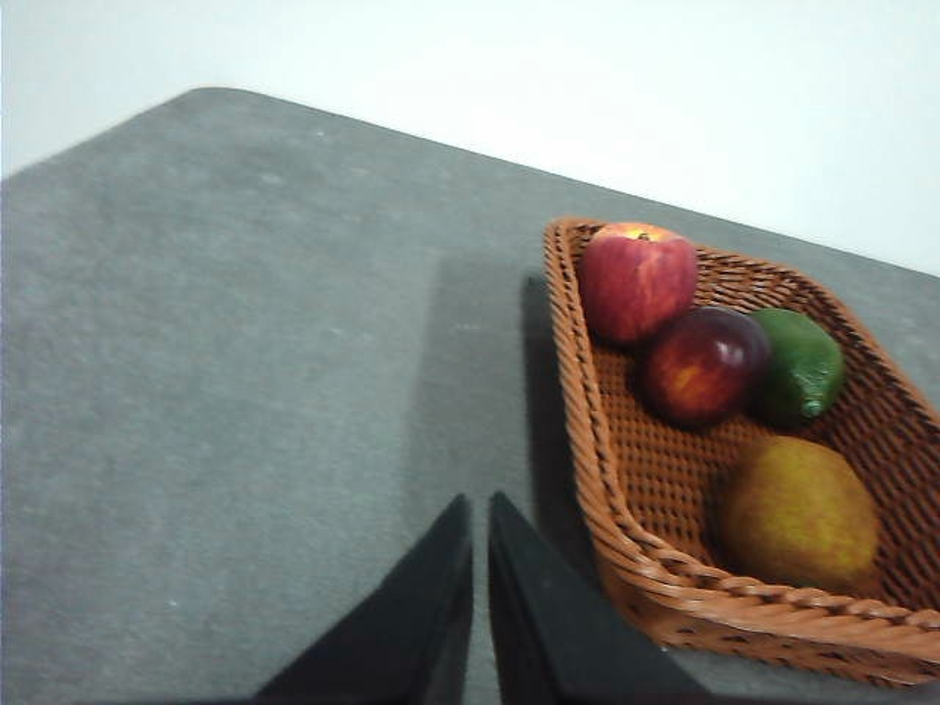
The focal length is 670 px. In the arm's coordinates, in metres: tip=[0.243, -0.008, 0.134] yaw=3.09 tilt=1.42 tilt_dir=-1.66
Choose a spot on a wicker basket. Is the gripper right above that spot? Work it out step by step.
Wicker basket: at (617, 530)
Going straight down, the gripper lands: below the picture
Offset right in the picture: about 0.053 m
Offset up in the picture: about 0.058 m
Picture right, in the arm's axes = (cos(yaw), sin(yaw)) = (cos(3.09), sin(3.09)) = (-0.999, 0.052)
Picture up, in the arm's axes = (-sin(yaw), cos(yaw)) = (-0.052, -0.999)
Move = offset right * picture right + offset up * picture up = 0.053 * (-0.999, 0.052) + 0.058 * (-0.052, -0.999) = (-0.056, -0.055) m
Goal = tip + move = (0.243, -0.008) + (-0.056, -0.055) = (0.187, -0.063) m
Distance to move = sqrt((-0.056)^2 + (-0.055)^2) = 0.078 m
Lined up (within 0.02 m)? 0.078 >= 0.02, so no
